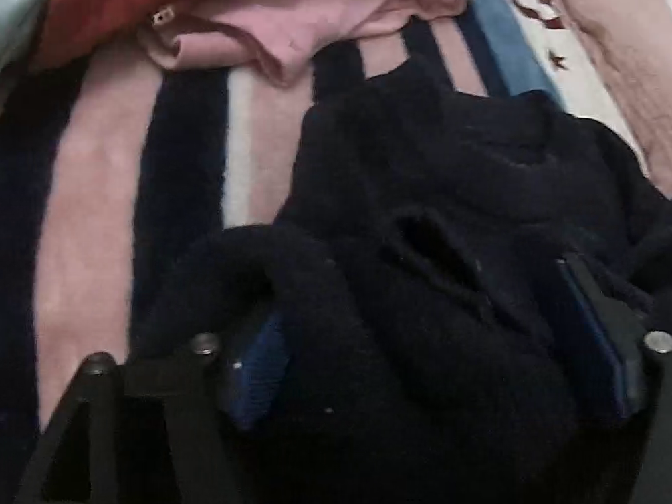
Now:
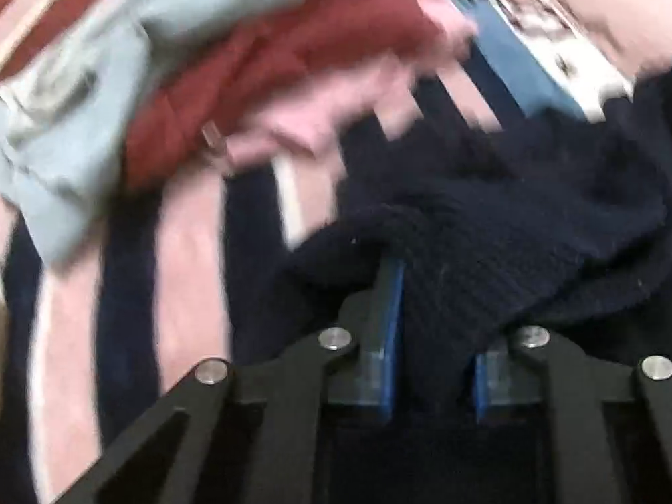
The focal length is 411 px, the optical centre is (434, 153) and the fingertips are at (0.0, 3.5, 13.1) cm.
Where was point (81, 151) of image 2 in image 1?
out of view
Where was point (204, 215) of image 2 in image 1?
[129, 124]
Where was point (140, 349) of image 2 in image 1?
[14, 304]
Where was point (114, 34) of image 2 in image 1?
out of view
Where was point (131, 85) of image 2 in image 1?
out of view
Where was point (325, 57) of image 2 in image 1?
out of view
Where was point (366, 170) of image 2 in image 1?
[338, 112]
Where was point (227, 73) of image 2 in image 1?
out of view
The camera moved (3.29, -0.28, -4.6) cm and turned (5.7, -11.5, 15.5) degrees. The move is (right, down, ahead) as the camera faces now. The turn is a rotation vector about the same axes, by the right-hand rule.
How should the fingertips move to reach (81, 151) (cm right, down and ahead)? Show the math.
In image 1: out of view, so can't triangulate
Estimated depth: about 13.8 cm
Right of the camera: about -16.4 cm
Down from the camera: about -0.1 cm
From the fingertips = (right, down, depth) - fingertips = (-16.4, -0.1, 13.8) - (0.0, 3.5, 13.1) = (-16.4, -3.6, 0.7) cm
Between the fingers? no
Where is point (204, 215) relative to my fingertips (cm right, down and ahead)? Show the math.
In image 1: (129, 124)
Lens distortion: too large to triangulate
Estimated depth: about 18.5 cm
Right of the camera: about -11.8 cm
Down from the camera: about 3.2 cm
From the fingertips = (right, down, depth) - fingertips = (-11.8, 3.2, 18.5) - (0.0, 3.5, 13.1) = (-11.8, -0.3, 5.4) cm
Between the fingers? no
